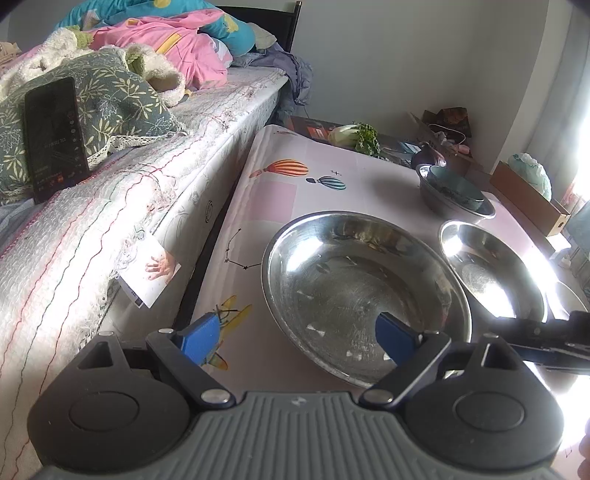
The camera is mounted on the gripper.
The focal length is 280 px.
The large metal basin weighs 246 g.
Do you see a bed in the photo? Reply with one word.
Yes
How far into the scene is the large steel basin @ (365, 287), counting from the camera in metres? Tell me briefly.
Depth: 0.261 m.
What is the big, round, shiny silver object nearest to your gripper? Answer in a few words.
A large metal bowl
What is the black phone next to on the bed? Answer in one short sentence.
The phone is next to a green patterned pillow.
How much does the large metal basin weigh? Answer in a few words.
246 g
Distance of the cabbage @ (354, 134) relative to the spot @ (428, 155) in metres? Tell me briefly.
Straight line: 0.210 m.
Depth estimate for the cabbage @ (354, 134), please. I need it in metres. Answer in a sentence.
The camera is 0.612 m from the cabbage @ (354, 134).
